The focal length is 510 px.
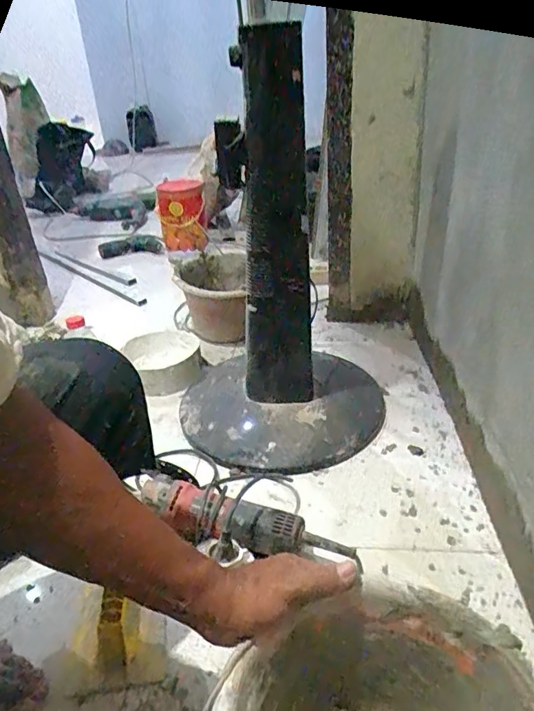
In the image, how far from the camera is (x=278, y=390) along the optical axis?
3.320ft

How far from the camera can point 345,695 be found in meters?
0.524

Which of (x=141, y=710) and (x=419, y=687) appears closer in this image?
(x=419, y=687)

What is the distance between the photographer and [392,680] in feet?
1.654

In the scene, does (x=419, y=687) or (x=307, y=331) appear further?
(x=307, y=331)

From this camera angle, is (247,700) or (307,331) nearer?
(247,700)

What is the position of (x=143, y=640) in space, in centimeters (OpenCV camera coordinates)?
(-14.7, 33.9, 61.2)

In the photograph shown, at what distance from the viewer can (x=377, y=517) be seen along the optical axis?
75.2cm

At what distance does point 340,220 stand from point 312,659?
921mm

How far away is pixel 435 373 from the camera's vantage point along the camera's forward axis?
1019 millimetres

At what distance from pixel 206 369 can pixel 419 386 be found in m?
0.442

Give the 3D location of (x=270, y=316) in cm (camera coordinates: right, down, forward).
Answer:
(0.7, -7.2, 95.7)

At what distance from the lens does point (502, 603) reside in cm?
62.2

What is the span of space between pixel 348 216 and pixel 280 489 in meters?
0.655

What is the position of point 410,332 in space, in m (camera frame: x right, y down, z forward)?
(0.322, -0.052, 1.156)

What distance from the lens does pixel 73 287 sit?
165.7 centimetres

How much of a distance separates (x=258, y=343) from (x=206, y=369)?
17.0 cm

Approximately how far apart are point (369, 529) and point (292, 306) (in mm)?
399

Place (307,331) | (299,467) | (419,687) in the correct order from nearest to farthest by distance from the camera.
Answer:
(419,687), (299,467), (307,331)

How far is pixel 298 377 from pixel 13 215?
790mm

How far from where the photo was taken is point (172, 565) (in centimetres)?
42.3

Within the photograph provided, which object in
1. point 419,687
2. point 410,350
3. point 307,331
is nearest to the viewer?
point 419,687

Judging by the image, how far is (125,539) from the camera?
1.362ft
